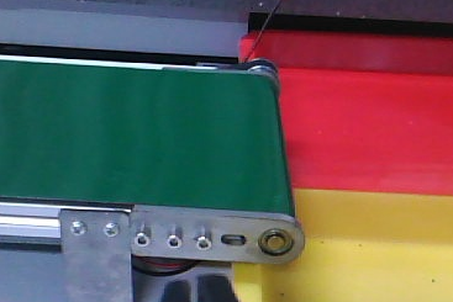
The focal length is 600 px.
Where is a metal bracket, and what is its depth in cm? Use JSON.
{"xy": [94, 236], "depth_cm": 29.1}
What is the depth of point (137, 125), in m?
0.35
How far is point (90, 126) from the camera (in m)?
0.35
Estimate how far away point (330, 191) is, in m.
0.36
